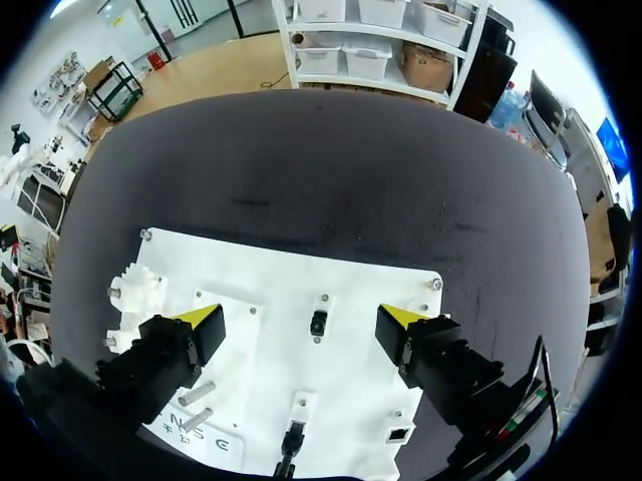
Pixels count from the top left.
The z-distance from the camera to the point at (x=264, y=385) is 13.1 cm.
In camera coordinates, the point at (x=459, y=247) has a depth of 15.8 cm.
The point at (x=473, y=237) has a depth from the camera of 15.9 cm.
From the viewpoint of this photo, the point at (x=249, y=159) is 20.7 cm away.
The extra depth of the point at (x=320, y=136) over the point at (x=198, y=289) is 5.4 cm.
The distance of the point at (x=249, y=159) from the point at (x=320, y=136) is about 7.8 cm.
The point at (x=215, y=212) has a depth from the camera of 19.1 cm.
